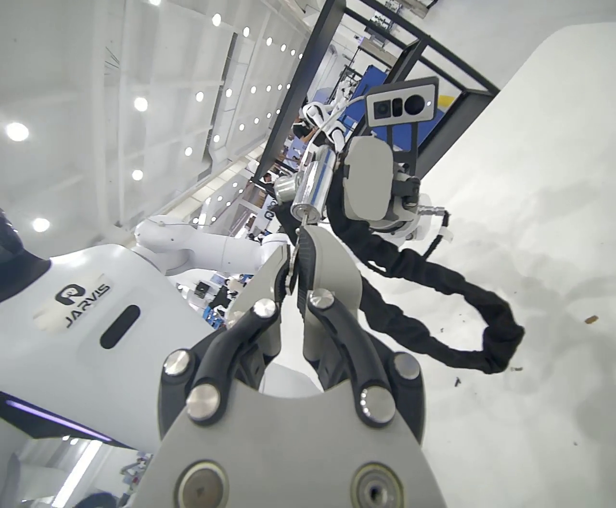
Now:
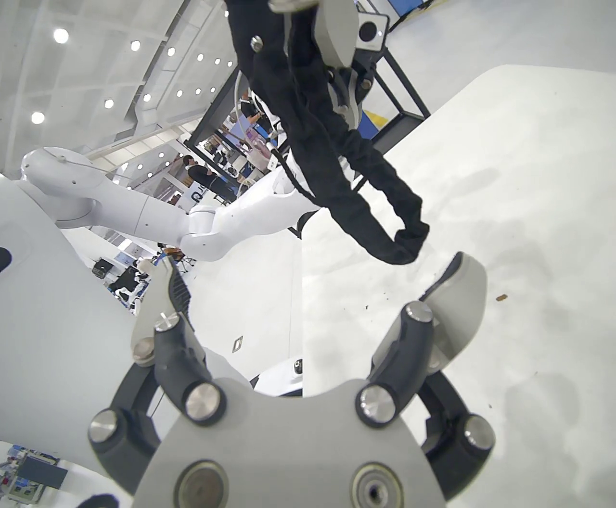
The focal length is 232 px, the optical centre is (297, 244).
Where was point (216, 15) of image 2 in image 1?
[259, 47]
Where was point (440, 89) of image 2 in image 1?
[504, 48]
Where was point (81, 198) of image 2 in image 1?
[180, 250]
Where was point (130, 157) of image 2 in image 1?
[211, 192]
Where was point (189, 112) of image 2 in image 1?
[253, 141]
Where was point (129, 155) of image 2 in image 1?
[210, 191]
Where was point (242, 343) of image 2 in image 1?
hidden
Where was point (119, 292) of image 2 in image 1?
[217, 309]
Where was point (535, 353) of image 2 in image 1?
out of view
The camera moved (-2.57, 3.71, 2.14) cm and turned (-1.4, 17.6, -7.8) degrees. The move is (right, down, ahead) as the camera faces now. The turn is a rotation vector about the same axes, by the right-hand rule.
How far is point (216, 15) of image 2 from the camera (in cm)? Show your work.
Match in image 1: (259, 47)
Lens distortion: too large to triangulate
Depth: about 483.8 cm
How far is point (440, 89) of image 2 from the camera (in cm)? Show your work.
Match in image 1: (504, 48)
Lens distortion: too large to triangulate
Depth: about 204.0 cm
